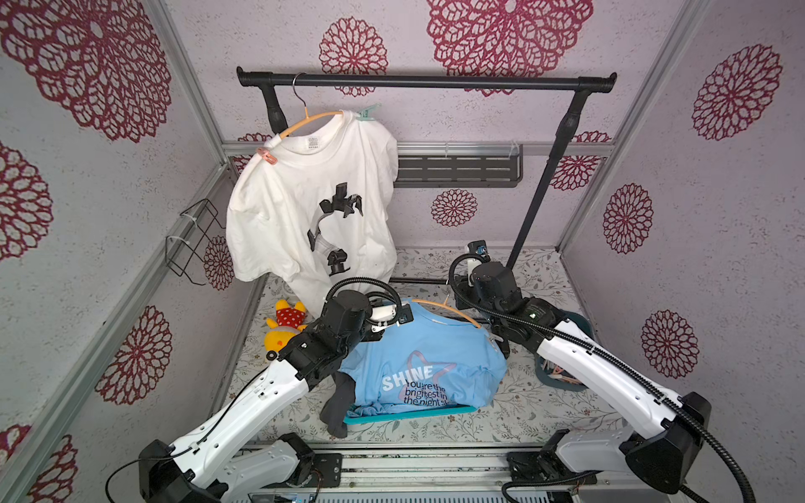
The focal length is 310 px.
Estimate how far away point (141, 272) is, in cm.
67.4
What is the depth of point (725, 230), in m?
0.65
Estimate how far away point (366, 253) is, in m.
0.95
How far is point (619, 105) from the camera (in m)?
0.87
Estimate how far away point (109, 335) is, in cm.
57.4
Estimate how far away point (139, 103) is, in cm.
66.9
